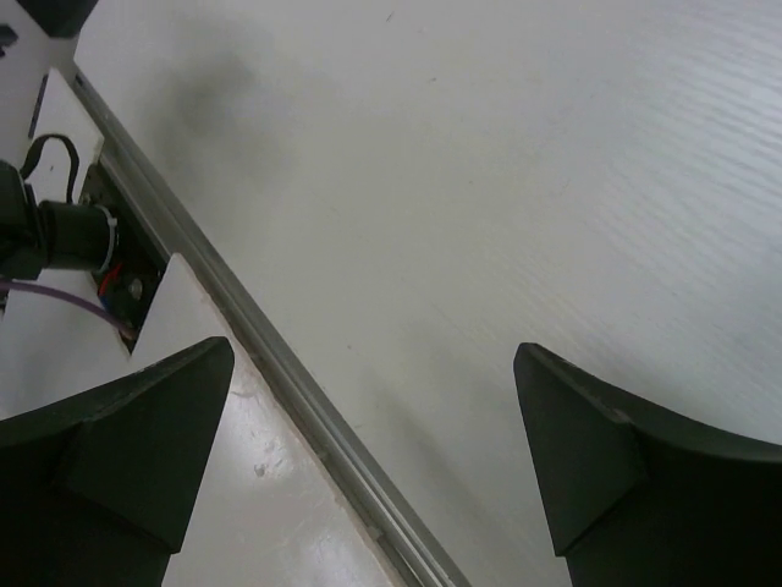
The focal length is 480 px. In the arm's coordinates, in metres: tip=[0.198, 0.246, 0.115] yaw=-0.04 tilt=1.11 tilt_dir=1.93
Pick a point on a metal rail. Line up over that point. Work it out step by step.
Metal rail: pixel (413, 550)
Spot straight below the gripper: (505, 350)
Gap right in the picture ~ -0.057 m
Gap up in the picture ~ -0.108 m
Picture right, in the arm's axes = (cos(yaw), sin(yaw)) = (cos(-0.04), sin(-0.04)) = (0.999, -0.040)
Picture up, in the arm's axes = (-sin(yaw), cos(yaw)) = (0.040, 0.999)
Move = gap right * picture right + gap up * picture up = -0.057 * (0.999, -0.040) + (-0.108) * (0.040, 0.999) = (-0.061, -0.106) m
New position = tip + move = (0.198, 0.246) + (-0.061, -0.106) = (0.137, 0.140) m
Distance to move = sqrt((-0.061)**2 + (-0.106)**2) = 0.122 m
Lined up already (within 0.02 m)? 0.122 >= 0.02, so no
